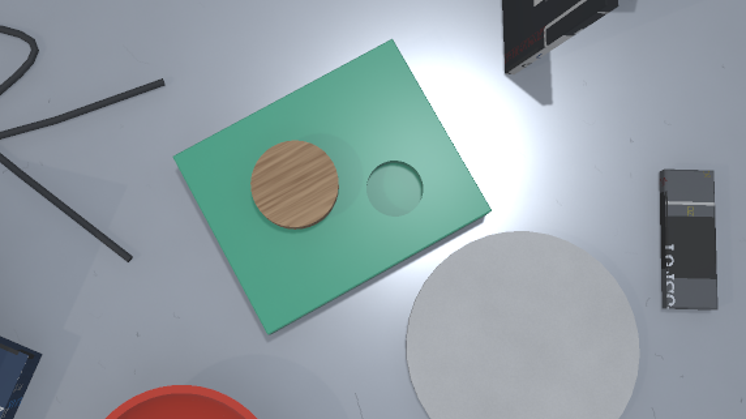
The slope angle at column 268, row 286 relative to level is 0 deg.
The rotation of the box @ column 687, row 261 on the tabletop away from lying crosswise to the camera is 89 deg.
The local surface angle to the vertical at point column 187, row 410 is 47 deg.
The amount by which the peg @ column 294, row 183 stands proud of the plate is 0.8 centimetres.
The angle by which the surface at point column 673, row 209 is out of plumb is 88 deg.
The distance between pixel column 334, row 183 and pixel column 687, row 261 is 15.5 centimetres.
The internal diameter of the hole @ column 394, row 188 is 2.4 centimetres.
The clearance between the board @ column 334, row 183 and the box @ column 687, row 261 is 7.6 centimetres.
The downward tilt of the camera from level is 82 deg.
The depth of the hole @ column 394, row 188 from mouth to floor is 0.6 centimetres.
